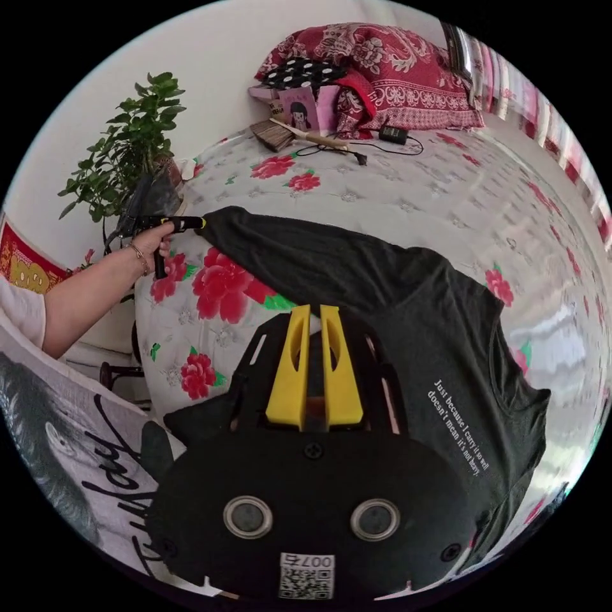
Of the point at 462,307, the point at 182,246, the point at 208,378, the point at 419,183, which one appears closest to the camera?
the point at 462,307

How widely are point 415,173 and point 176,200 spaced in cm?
75.0

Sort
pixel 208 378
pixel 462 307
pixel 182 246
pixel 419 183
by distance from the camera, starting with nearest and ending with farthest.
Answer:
pixel 462 307 → pixel 208 378 → pixel 419 183 → pixel 182 246

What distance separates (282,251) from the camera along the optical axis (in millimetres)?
323

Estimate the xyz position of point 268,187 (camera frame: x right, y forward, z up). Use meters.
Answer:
(-0.105, 0.411, 0.344)

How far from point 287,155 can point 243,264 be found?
0.46 m

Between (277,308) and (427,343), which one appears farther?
(277,308)

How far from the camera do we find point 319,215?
343 mm

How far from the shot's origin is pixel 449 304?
0.23m

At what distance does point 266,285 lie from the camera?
0.31 m

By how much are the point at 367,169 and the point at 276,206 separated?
0.905 ft

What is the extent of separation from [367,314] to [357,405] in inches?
8.29

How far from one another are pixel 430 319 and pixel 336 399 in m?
0.25

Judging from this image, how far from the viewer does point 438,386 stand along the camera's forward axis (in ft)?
0.68

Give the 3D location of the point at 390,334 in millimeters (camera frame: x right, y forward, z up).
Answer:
(118, 236, -29)

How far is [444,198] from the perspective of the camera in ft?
1.03

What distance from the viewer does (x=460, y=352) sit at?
8.35 inches

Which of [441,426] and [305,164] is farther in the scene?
[305,164]

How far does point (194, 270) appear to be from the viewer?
365 millimetres

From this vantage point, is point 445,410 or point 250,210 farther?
point 250,210

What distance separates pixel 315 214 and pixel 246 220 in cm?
16.3

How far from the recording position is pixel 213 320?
1.024 feet

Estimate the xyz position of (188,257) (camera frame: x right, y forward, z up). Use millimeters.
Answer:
(-305, 386, 144)
